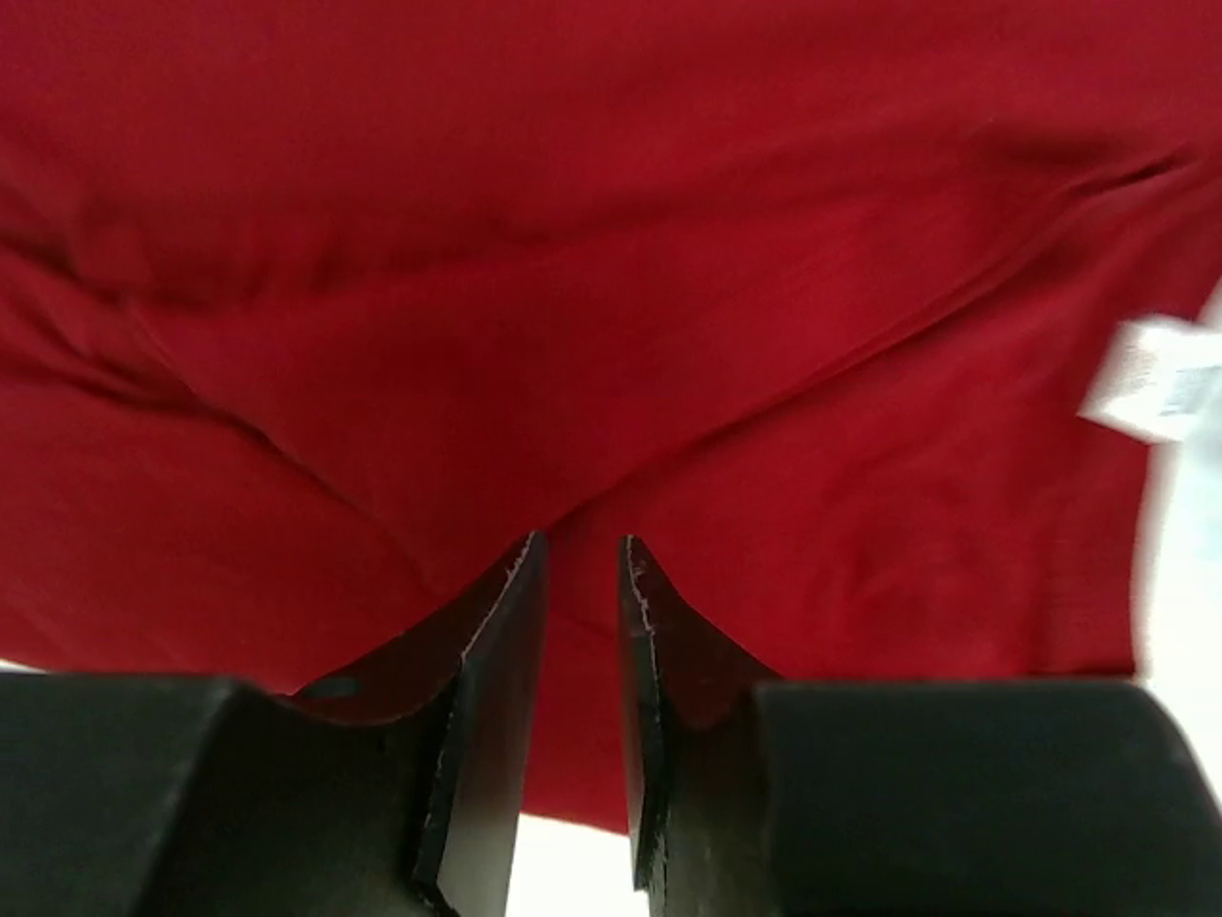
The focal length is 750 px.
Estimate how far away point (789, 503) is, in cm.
19.0
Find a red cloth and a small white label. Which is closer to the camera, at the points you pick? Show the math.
Red cloth: pixel (384, 287), depth ≈ 16.3 cm
Small white label: pixel (1159, 373), depth ≈ 18.6 cm
Compare the depths: 16.3 < 18.6
Closer to the camera: red cloth
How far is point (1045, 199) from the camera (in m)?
0.175
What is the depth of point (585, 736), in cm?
19.3
